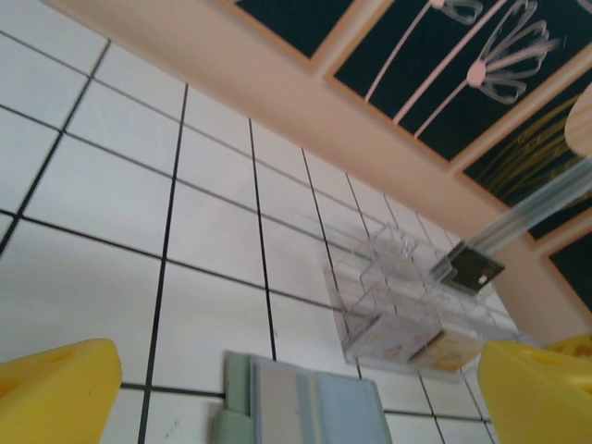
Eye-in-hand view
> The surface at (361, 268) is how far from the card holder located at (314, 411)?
about 22.5 cm
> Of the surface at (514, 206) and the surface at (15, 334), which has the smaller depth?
the surface at (15, 334)
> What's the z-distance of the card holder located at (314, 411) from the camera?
about 27.6 cm
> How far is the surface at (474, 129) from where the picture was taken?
about 65.1 cm
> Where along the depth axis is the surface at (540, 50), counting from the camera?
about 55.9 cm
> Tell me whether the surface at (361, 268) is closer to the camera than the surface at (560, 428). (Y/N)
N
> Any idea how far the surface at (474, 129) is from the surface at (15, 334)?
about 69.5 cm
